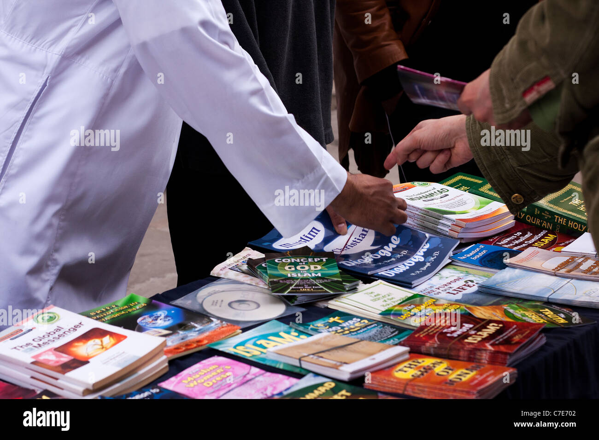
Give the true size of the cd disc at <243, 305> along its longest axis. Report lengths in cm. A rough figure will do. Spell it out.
Twelve centimetres.
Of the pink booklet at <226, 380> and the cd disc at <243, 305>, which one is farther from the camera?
The cd disc.
